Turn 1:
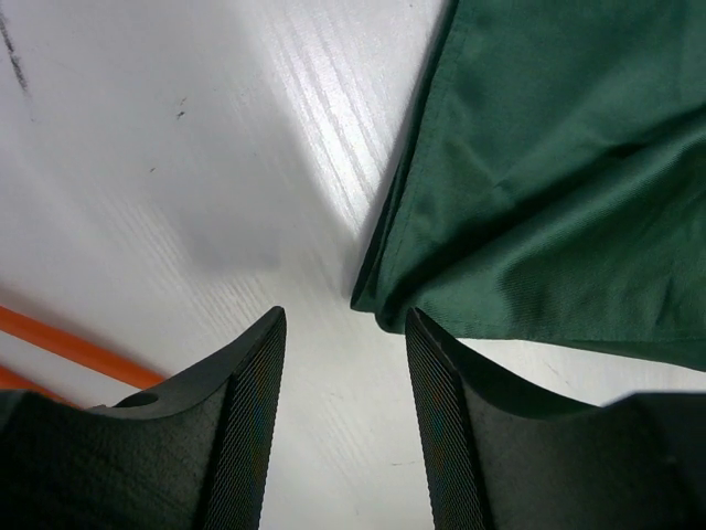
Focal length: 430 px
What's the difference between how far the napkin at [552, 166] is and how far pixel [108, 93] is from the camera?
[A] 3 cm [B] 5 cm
[B] 5 cm
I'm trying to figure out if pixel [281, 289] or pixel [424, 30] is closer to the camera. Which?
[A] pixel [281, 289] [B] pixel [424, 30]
[B] pixel [424, 30]
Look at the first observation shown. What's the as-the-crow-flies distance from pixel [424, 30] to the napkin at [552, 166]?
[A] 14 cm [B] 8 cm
[B] 8 cm
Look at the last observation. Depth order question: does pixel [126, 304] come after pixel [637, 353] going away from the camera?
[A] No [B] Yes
[A] No
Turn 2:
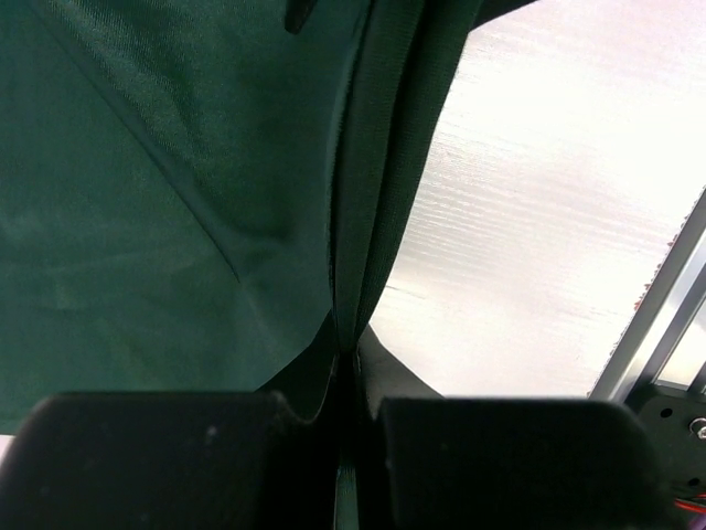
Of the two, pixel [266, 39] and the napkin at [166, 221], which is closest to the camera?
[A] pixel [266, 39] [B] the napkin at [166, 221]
[A] pixel [266, 39]
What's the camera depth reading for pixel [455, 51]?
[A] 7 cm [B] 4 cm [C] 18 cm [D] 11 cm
[D] 11 cm
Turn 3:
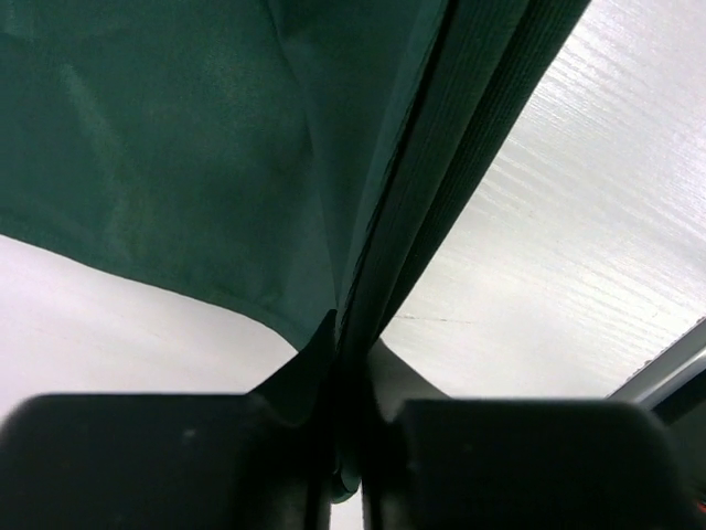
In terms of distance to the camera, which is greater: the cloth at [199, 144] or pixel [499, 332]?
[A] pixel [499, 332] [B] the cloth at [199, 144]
[A] pixel [499, 332]
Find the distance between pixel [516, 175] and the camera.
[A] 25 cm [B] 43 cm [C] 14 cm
[C] 14 cm
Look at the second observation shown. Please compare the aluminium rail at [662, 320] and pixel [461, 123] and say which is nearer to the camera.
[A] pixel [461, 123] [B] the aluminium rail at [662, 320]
[A] pixel [461, 123]
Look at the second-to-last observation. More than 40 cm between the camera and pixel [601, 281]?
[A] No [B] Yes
[A] No
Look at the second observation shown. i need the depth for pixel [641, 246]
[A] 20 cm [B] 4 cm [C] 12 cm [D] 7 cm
[A] 20 cm
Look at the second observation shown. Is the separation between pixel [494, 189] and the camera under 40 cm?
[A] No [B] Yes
[B] Yes
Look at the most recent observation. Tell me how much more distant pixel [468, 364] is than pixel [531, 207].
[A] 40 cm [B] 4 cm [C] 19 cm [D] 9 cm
[B] 4 cm
